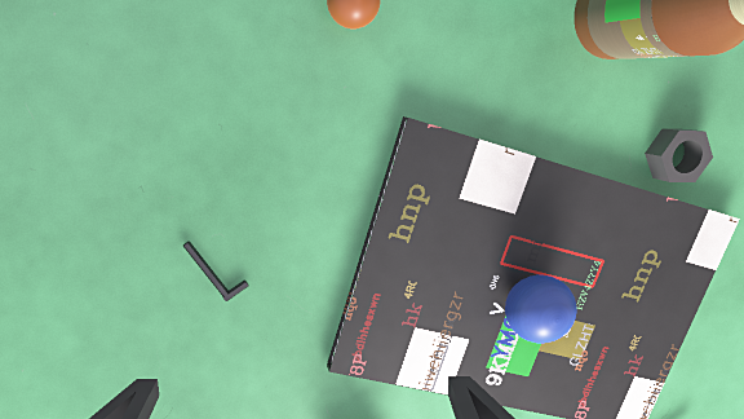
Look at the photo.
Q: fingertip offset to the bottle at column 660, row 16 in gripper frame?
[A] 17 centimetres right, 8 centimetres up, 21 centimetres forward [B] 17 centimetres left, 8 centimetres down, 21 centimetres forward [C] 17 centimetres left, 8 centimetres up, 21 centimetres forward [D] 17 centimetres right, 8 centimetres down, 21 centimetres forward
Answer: A
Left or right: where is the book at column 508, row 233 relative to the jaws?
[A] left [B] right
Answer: B
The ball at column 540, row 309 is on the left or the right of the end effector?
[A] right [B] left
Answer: A
